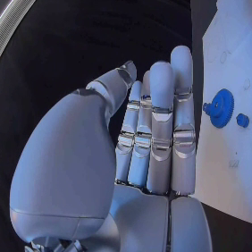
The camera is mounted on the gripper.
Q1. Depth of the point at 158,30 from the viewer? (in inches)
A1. It's about 29.0 inches away.

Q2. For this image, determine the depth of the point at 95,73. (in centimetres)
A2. About 68.2 centimetres from the camera.

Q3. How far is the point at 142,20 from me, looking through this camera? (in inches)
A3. Looks like 29.9 inches.

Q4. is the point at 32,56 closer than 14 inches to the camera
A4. No

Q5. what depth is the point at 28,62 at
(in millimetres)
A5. Around 727 millimetres.

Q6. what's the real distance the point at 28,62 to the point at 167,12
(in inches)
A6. 46.9 inches or so.

